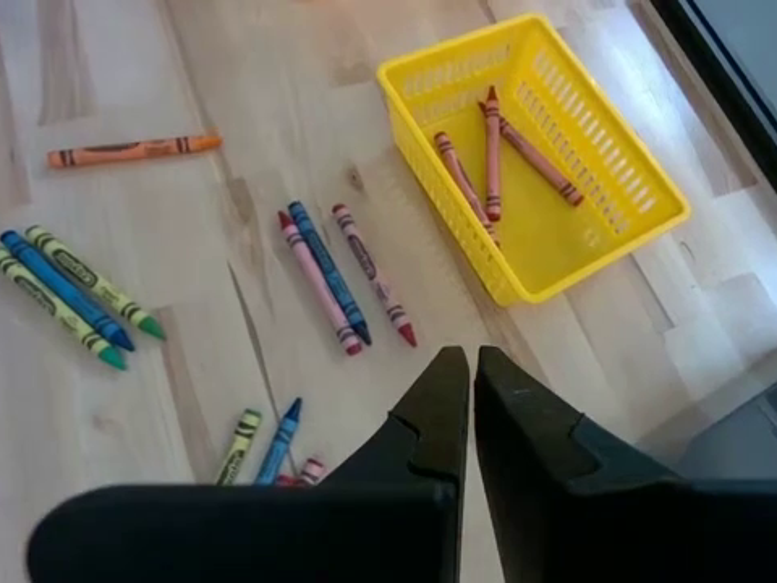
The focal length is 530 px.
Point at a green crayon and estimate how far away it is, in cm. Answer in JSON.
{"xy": [84, 276], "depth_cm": 26.7}
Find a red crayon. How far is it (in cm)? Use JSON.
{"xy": [538, 161], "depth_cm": 33.1}
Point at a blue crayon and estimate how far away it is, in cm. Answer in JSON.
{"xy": [23, 251], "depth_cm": 26.6}
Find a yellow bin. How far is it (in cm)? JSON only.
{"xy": [564, 240], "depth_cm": 32.2}
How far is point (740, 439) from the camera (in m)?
0.295
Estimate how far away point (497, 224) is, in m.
0.320
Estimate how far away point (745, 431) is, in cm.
29.7
